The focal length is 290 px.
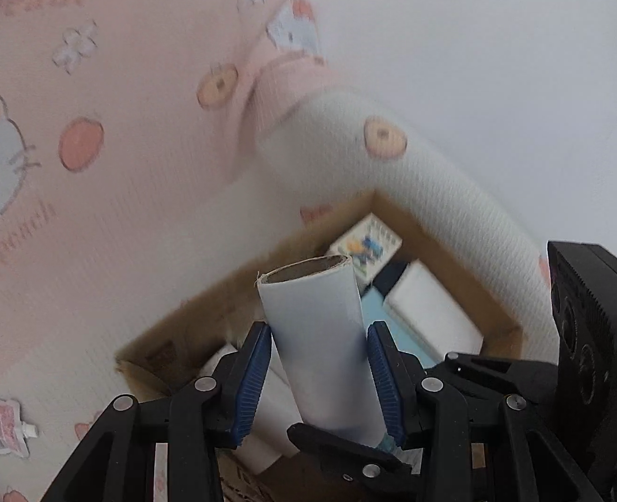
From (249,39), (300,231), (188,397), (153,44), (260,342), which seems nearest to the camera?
(188,397)

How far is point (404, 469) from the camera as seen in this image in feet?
0.238

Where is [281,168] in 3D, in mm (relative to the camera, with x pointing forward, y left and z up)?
(386, 38, 113)

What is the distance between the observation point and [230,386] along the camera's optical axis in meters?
0.080

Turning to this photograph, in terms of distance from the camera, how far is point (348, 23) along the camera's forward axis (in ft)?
1.146

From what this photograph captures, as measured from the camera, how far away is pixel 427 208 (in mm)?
289

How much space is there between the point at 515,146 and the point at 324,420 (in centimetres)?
39.8

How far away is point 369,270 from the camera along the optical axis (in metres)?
0.254

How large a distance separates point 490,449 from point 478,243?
0.260 metres

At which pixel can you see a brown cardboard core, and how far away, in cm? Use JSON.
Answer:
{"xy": [316, 342], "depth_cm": 11.2}

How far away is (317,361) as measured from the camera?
0.366ft

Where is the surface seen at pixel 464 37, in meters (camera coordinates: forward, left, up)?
(0.280, -0.214, 0.305)

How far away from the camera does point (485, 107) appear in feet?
1.003

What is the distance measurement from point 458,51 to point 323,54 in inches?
8.19

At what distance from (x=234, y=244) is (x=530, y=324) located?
40.7 centimetres

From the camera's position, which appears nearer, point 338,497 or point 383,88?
point 338,497

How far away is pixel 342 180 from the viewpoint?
0.336 m

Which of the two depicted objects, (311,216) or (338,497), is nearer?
(338,497)
